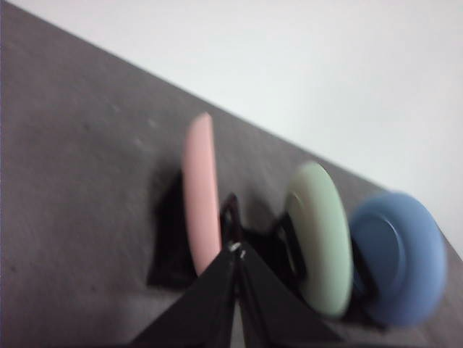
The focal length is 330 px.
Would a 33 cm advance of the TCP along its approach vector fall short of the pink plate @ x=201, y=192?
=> Nope.
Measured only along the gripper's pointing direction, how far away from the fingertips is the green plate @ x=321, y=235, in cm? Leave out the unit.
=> 20.0
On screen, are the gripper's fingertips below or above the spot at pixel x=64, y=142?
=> Below.
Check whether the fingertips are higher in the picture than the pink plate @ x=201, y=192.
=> Nope.
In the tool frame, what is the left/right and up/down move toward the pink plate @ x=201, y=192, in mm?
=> left by 31, then down by 41
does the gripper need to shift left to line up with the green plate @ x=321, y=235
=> Nope.
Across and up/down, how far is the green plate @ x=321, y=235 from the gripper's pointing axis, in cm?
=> right by 8.9, then down by 11.3
